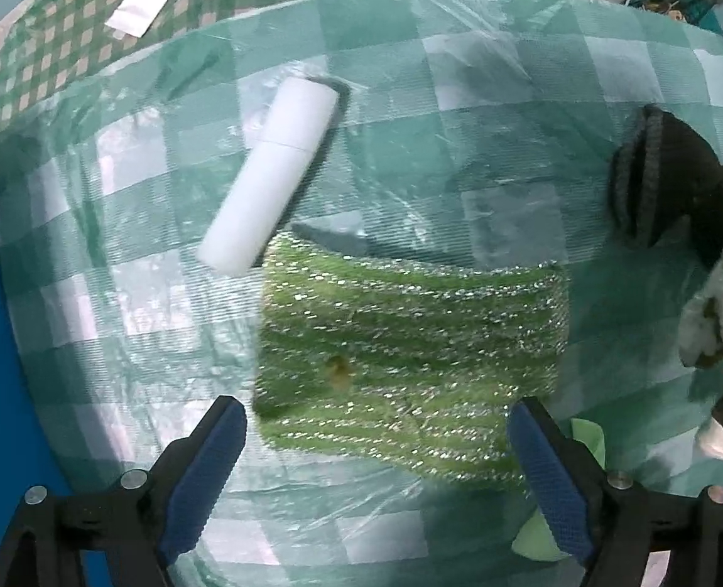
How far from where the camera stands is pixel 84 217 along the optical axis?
134 mm

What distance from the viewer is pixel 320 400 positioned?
121 millimetres

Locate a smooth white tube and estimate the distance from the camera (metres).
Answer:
[275,177], 0.116 metres

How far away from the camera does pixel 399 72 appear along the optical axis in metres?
0.119

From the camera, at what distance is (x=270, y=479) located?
0.141m

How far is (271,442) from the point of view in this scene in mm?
127

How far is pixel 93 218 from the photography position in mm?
134

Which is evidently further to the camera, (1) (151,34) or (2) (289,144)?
(1) (151,34)

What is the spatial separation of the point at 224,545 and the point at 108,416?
0.082 meters

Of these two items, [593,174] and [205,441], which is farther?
[593,174]

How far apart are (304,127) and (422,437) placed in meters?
0.108

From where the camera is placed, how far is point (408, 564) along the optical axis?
0.469ft

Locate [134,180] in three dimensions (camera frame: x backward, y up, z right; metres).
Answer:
(-0.130, 0.045, -0.092)

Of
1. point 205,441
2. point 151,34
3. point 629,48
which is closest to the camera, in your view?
point 205,441

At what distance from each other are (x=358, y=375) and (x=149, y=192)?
10.6cm

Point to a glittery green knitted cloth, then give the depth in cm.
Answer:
(410,356), 11.9 cm

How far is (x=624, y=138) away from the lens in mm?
116

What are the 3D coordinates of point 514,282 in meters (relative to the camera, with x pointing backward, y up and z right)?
(-0.119, 0.004, 0.050)

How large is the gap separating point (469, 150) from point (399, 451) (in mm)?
105
